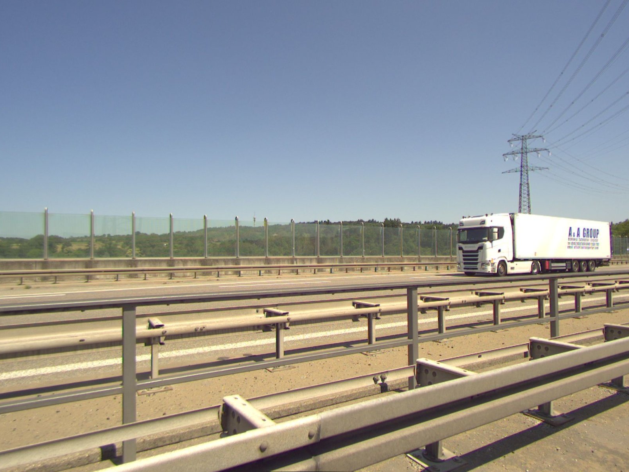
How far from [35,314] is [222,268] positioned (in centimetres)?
1412

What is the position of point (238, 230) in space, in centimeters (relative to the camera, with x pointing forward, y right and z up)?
(2435, -482, 35)

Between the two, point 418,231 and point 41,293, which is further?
point 418,231

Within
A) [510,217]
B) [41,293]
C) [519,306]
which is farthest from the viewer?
[510,217]

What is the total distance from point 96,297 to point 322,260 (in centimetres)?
1704

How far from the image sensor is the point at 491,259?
2522 cm

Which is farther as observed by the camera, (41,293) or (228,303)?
(41,293)

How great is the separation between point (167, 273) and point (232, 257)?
12.8ft

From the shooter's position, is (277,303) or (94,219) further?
(94,219)

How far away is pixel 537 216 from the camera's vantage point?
1066 inches

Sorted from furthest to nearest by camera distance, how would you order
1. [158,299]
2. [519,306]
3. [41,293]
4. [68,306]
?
[41,293] > [158,299] > [68,306] > [519,306]

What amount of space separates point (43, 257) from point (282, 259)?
13.3 meters

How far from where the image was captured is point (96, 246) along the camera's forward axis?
799 inches

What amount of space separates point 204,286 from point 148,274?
286 inches

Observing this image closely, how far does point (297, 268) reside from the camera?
84.1 feet

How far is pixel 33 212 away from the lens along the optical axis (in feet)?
62.1

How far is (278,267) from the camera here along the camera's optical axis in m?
25.6

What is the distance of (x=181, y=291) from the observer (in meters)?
14.2

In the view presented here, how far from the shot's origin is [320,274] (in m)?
24.2

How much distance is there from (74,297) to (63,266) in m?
8.41

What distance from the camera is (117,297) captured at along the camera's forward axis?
12.4 meters

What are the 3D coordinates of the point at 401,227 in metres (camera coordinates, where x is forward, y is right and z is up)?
(31.78, 7.08, 0.63)

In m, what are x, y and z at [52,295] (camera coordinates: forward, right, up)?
(12.92, -8.84, -1.93)
